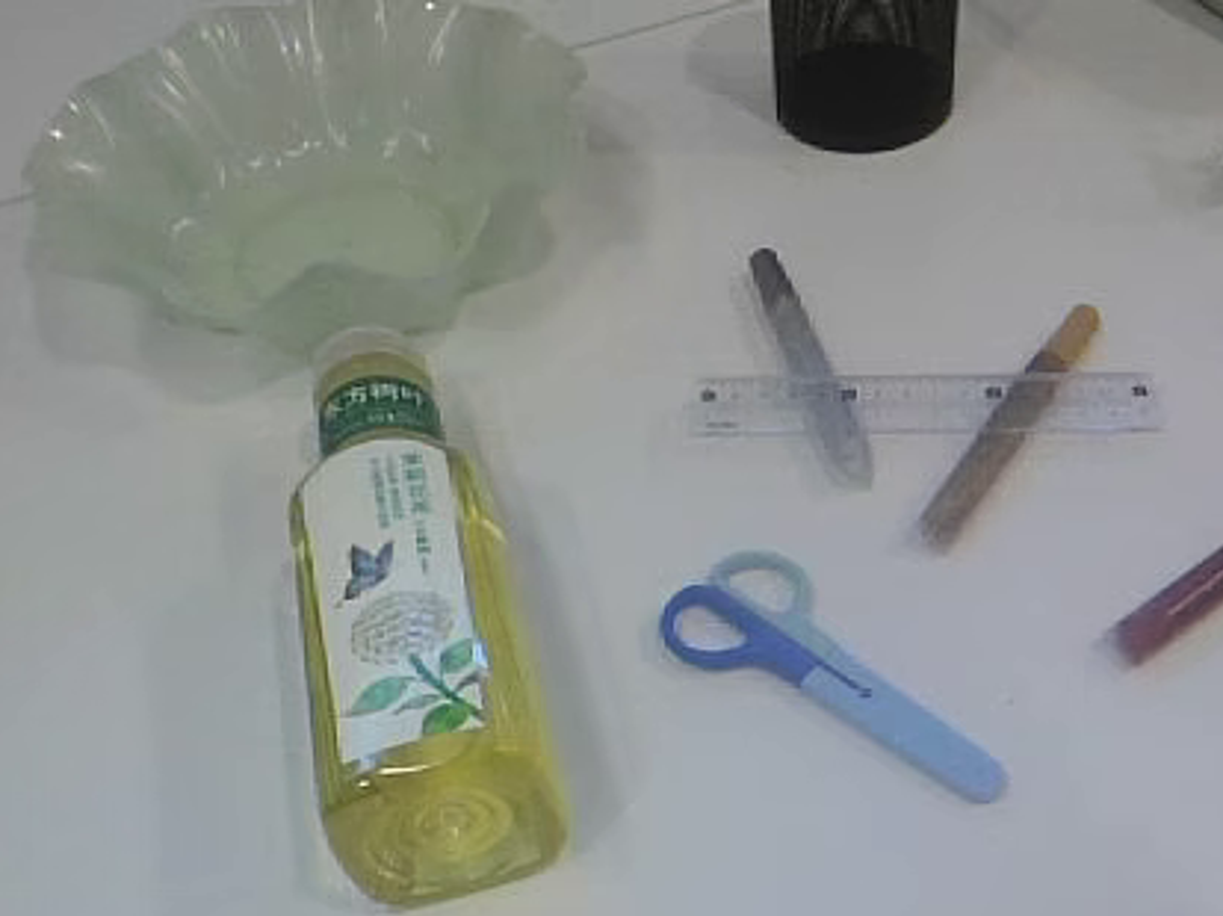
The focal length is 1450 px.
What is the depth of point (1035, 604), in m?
0.46
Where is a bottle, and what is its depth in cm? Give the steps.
Position in the image: (412, 648)
Edge pixels: (302, 648), (512, 599)
Size in the image = √((512 - 302)² + (648 - 599)²) = 216 px
Actual size ≈ 5.9 cm
Depth = focal length · actual size / size in the image = 1450 · 5.9 / 216 = 39.6 cm
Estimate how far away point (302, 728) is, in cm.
45.3
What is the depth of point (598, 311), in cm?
57.5
